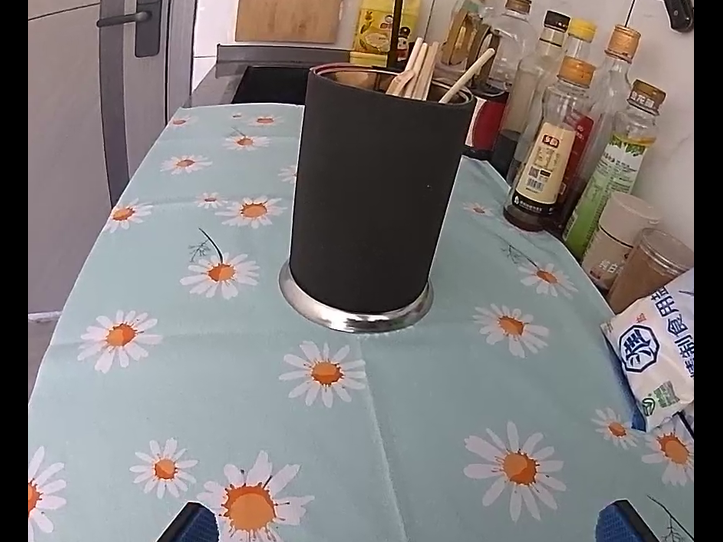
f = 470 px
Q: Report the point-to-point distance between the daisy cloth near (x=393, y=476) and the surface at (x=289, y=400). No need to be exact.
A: About 0.08 meters apart.
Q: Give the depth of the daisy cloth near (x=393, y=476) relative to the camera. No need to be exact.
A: That's 0.24 meters.
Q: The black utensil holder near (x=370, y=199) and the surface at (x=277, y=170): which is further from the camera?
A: The surface at (x=277, y=170) is further away.
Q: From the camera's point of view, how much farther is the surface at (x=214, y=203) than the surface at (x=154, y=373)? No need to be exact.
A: Around 0.19 meters deeper.
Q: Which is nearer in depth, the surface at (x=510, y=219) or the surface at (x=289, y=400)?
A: The surface at (x=289, y=400) sits closer.
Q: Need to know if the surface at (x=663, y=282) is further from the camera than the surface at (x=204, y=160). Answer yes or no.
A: no
